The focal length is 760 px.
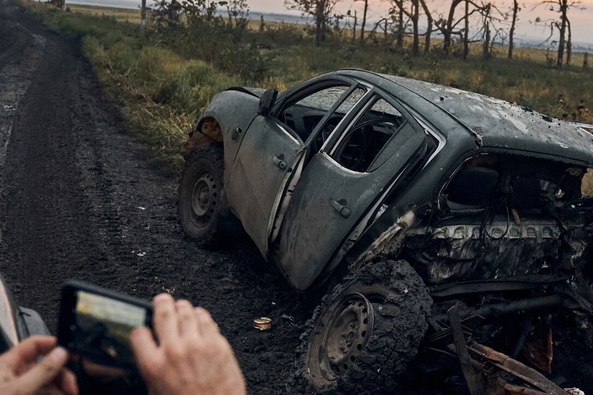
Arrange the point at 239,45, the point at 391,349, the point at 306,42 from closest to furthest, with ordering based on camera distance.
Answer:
the point at 391,349, the point at 239,45, the point at 306,42

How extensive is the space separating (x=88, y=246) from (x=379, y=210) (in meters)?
3.10

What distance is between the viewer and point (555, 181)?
190 inches

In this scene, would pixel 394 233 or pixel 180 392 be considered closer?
pixel 180 392

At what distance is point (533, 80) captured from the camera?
2536 centimetres

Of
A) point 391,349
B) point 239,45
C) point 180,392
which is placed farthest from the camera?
point 239,45

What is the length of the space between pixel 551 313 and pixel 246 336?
6.92 ft

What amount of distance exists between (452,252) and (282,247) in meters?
1.35

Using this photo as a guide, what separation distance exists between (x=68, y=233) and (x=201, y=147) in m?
1.36

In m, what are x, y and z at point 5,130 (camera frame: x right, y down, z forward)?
(-4.06, -0.93, 11.55)

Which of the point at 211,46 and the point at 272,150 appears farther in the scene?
the point at 211,46

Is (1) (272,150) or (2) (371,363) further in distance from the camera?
(1) (272,150)

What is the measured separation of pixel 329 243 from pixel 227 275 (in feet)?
5.88

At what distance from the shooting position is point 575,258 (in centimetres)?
510

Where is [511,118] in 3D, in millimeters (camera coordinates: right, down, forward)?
(1350, -498, 4671)

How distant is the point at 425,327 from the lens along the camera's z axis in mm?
4217

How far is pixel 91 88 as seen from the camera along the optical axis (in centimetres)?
1713

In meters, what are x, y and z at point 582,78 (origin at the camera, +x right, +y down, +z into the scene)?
(10.72, -4.48, 27.60)

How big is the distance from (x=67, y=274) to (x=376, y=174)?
2.67 m

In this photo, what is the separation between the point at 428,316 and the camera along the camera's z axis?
4.26m

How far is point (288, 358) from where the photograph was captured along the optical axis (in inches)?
198

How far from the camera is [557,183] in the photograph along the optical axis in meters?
4.85

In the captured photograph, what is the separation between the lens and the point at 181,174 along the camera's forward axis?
8.34 metres
